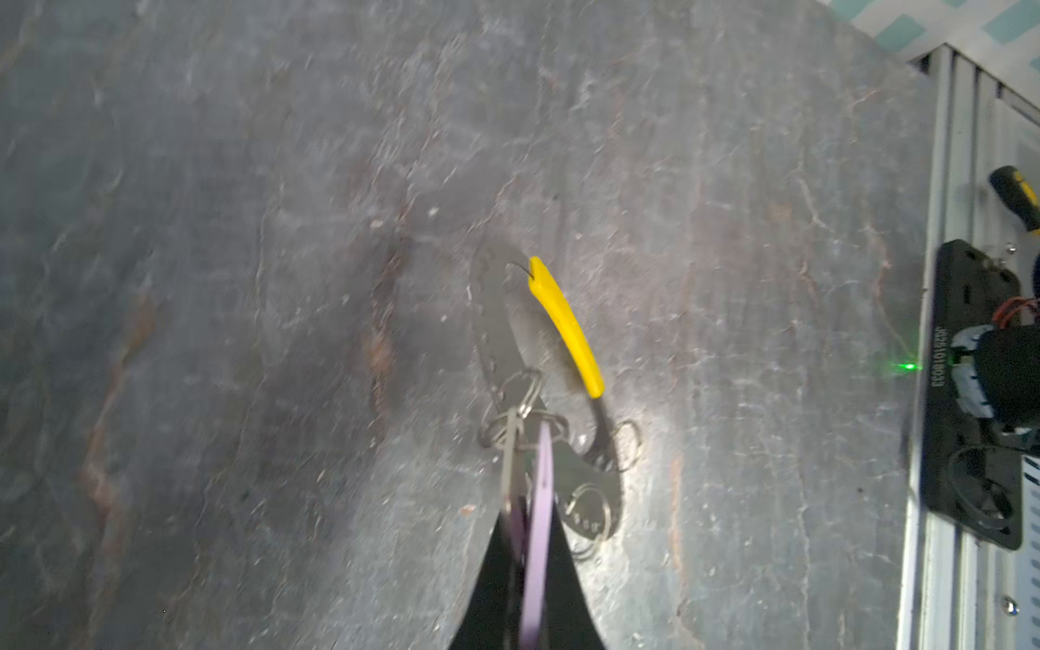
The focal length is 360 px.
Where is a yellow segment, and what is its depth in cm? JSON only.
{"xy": [546, 292], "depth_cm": 20.3}
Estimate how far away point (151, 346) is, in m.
0.16
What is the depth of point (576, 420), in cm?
19.5
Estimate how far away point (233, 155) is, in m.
0.18
